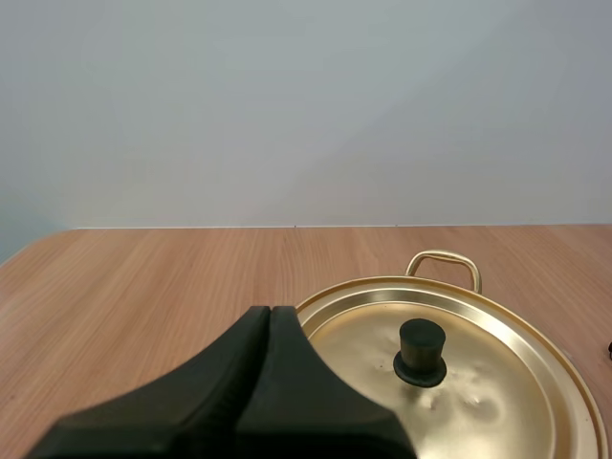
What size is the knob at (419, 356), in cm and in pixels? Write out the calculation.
Actual size ≈ 3.3 cm
Edges: (419, 318), (419, 386)
Apparent size = 386 - 318 = 68 px
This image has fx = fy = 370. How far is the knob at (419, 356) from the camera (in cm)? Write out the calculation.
Distance from the camera = focal length · actual size / apparent size = 370 · 3.3 / 68 = 18.0 cm
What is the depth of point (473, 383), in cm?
18.8
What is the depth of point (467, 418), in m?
0.173
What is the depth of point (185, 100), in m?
0.426
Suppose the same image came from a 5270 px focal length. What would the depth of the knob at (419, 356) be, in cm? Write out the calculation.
Distance from the camera = focal length · actual size / apparent size = 5270 · 3.3 / 68 = 255.8 cm
